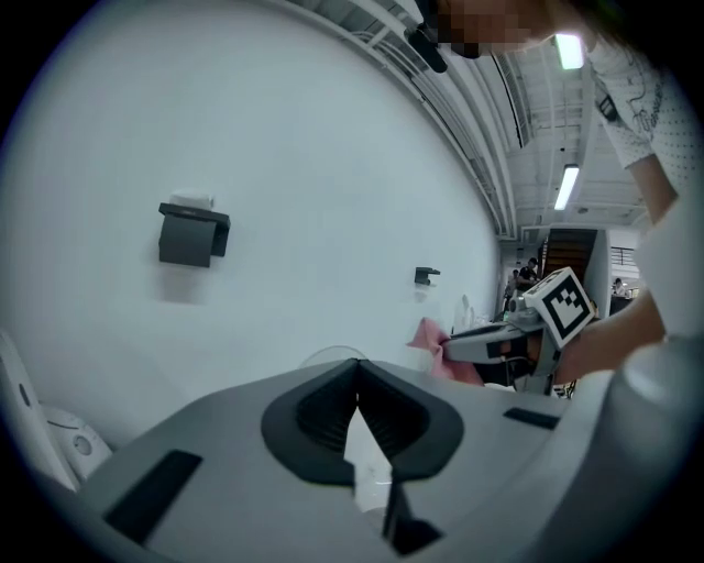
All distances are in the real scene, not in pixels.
- Now find how far the point at (396, 320) is from the point at (339, 304). Round it. Tell me briefly.
- Straight line: 41 cm.
- Now find how far the point at (457, 199) is from the point at (274, 313). Round it. Tell me briefly.
- Straight line: 183 cm.
- Now find how far the point at (315, 269) is from the point at (487, 299). Round it. Tell me briefly.
- Straight line: 337 cm.
- Need depth of the point at (396, 320) from the camera. Round it. Tell me briefly.
- It's about 90 cm away.
- The point at (457, 199) or the point at (293, 277), which one's closer? Tell me briefly.
- The point at (293, 277) sits closer.
- How far into the scene is the point at (487, 299), counting from the camera? Round it. Tell me briefly.
- The depth is 262 cm.
- Is the point at (274, 313) nearer than 100 cm to the camera or not? Answer yes or no.
- Yes.
